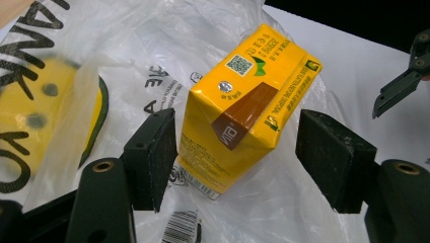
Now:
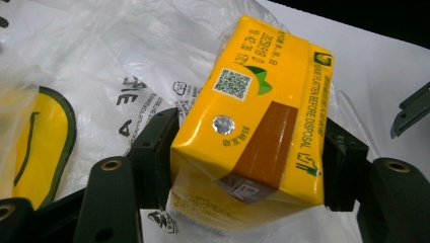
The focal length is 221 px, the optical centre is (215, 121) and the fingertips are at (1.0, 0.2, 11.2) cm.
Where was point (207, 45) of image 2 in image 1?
[222, 44]
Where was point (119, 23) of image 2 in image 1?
[151, 21]
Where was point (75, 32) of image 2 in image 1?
[114, 24]
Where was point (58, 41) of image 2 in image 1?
[99, 29]
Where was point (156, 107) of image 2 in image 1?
[177, 91]
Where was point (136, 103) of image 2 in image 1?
[161, 87]
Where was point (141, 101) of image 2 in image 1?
[165, 86]
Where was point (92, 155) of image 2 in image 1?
[121, 125]
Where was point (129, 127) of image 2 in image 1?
[154, 105]
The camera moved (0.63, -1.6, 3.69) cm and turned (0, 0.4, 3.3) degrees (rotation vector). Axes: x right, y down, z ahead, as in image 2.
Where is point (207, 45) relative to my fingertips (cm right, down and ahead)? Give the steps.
Match in image 1: (222, 44)
Lens distortion: small
With the camera's turn undone = (222, 44) rotated by (0, -0.4, -3.3) degrees = (216, 44)
Shift in x = 216 - 207 = 9 px, too small to triangulate
Estimated depth ~ 21.3 cm
Right of the camera = (x - centre x) * depth / focal length = (207 - 215) * 21.3 / 221 = -0.8 cm
Down from the camera = (y - centre y) * depth / focal length = (45 - 121) * 21.3 / 221 = -7.3 cm
From the fingertips = (right, down, depth) - fingertips = (-0.8, -7.3, 21.3) - (1.0, 0.2, 11.2) = (-1.8, -7.5, 10.1) cm
Between the fingers? no
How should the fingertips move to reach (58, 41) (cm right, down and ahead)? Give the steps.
Match in image 1: (99, 29)
Lens distortion: small
With the camera's turn undone = (99, 29) rotated by (0, -0.4, -3.3) degrees = (92, 36)
Shift in x = 92 - 58 = 34 px
Pixels from centre = 92 - 215 = -123 px
Depth = (focal length * move right - pixels from centre * move ahead) / shift = (221 * 0.63 - (-123) * 3.69) / 34 = (139.23 - (-453.87)) / 34 = 593.1 / 34 = 17.4 cm
Right of the camera ~ -12.5 cm
Down from the camera ~ -6.4 cm
From the fingertips = (right, down, depth) - fingertips = (-12.5, -6.4, 17.4) - (1.0, 0.2, 11.2) = (-13.5, -6.6, 6.2) cm
Between the fingers? no
